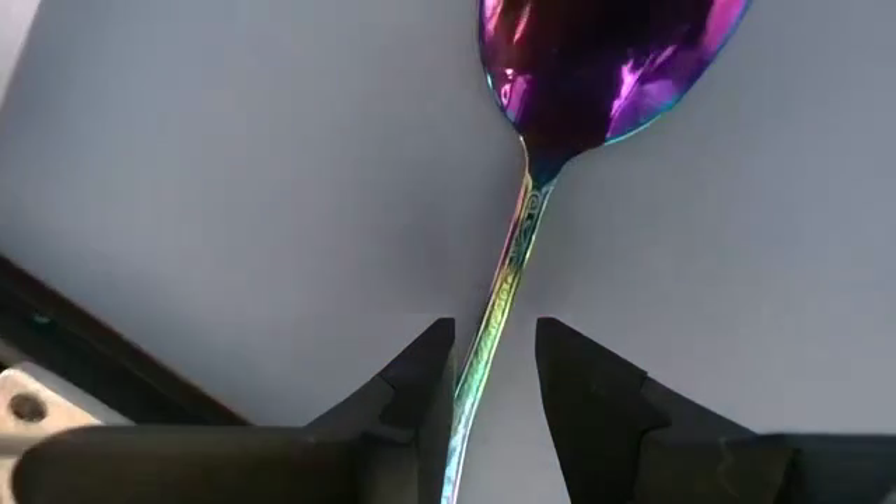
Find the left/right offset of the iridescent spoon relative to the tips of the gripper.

18mm right

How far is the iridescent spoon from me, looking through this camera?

91mm

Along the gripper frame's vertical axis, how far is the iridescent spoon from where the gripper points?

61mm up

